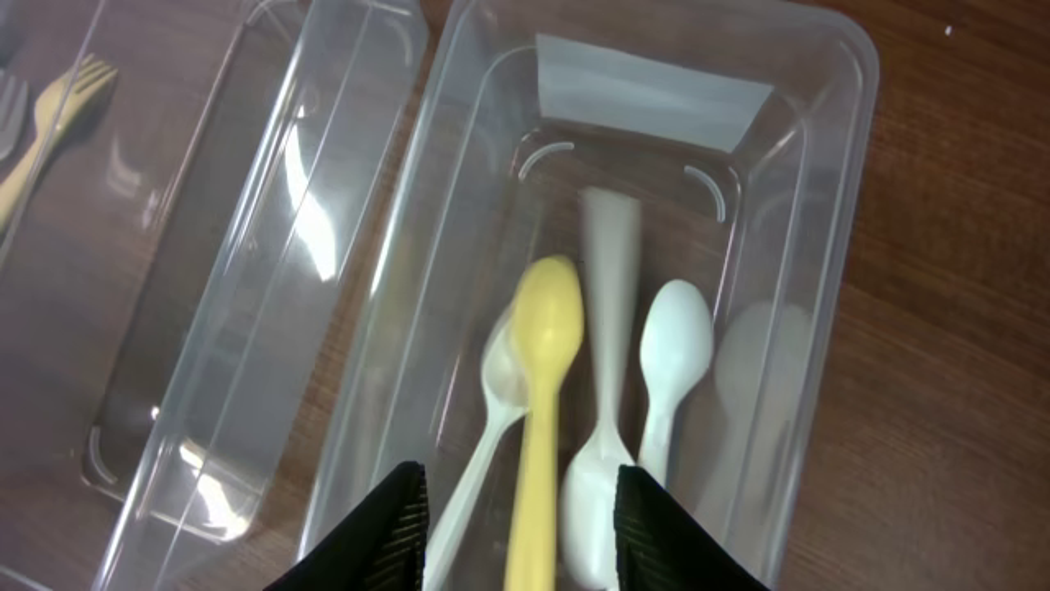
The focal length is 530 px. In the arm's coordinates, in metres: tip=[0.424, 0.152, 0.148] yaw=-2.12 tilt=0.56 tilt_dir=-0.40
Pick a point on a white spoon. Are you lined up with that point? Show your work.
White spoon: pixel (611, 207)
Going straight down, the gripper lands at: (550, 412)
Offset right in the image ≈ 0.028 m
Offset up in the image ≈ 0.096 m
Image right, in the arm's axes = (cos(yaw), sin(yaw)) = (cos(-2.12), sin(-2.12)) = (-0.522, -0.853)
Image up, in the arm's axes = (-sin(yaw), cos(yaw)) = (0.853, -0.522)
Move = offset right × image right + offset up × image up = 0.028 × (-0.522, -0.853) + 0.096 × (0.853, -0.522) = (0.067, -0.074) m
New position = tip + move = (0.424, 0.152) + (0.067, -0.074) = (0.491, 0.078) m
Distance to move = √(0.067² + (-0.074)²) = 0.100 m
Lined up (within 0.02 m)? 0.100 ≥ 0.02, so no
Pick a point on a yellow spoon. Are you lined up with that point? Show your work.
Yellow spoon: pixel (548, 301)
Going straight down, the gripper lands at: (550, 412)
Offset right in the image ≈ 0.000 m
Offset up in the image ≈ 0.048 m
Image right, in the arm's axes = (cos(yaw), sin(yaw)) = (cos(-2.12), sin(-2.12)) = (-0.522, -0.853)
Image up, in the arm's axes = (-sin(yaw), cos(yaw)) = (0.853, -0.522)
Move = offset right × image right + offset up × image up = 0.000 × (-0.522, -0.853) + 0.048 × (0.853, -0.522) = (0.041, -0.025) m
New position = tip + move = (0.424, 0.152) + (0.041, -0.025) = (0.465, 0.127) m
Distance to move = √(0.041² + (-0.025)²) = 0.048 m
Lined up (within 0.02 m)? 0.048 ≥ 0.02, so no
